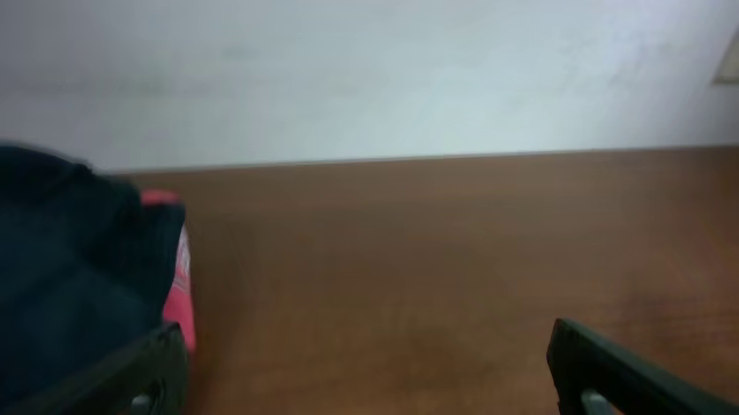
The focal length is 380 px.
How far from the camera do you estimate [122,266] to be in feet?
0.855

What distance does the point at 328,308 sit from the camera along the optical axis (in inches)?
13.52

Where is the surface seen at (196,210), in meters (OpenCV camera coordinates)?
(-0.223, 0.003, 0.479)

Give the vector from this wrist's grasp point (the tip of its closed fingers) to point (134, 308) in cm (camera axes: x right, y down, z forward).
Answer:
(-14.4, 2.8, 13.3)

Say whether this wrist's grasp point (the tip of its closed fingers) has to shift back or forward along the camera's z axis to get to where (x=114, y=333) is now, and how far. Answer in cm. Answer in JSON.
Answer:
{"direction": "forward", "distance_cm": 12.0}

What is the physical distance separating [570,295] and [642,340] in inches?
2.65

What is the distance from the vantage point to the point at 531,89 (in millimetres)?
645

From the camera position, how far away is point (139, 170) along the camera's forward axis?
1.873 ft

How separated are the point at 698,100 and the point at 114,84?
102.4cm

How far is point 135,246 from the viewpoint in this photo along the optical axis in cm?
27.5

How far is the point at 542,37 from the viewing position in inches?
23.77

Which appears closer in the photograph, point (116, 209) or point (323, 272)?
point (116, 209)

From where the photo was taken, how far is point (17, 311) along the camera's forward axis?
0.193 m

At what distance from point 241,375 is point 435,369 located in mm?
148

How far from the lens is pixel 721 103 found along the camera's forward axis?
748 millimetres

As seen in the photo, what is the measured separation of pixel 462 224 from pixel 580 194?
22.5cm

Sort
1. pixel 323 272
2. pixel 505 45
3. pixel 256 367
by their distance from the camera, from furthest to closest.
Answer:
pixel 505 45
pixel 323 272
pixel 256 367

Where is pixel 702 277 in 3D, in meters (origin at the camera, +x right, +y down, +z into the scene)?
(0.363, 0.076, 0.405)

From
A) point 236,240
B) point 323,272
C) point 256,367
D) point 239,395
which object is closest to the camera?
point 239,395

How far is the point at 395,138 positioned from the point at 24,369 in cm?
54.0

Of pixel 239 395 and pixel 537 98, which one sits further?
pixel 537 98

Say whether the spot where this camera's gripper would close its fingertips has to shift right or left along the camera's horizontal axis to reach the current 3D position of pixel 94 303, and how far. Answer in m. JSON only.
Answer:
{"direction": "left", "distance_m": 0.160}

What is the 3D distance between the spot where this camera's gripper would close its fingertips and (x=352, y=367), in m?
0.215

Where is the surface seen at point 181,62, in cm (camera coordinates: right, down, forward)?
(-26.1, -20.1, 51.4)

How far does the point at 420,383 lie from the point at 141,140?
52.0 cm

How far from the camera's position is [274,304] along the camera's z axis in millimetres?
343

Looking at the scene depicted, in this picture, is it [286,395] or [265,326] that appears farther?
[265,326]
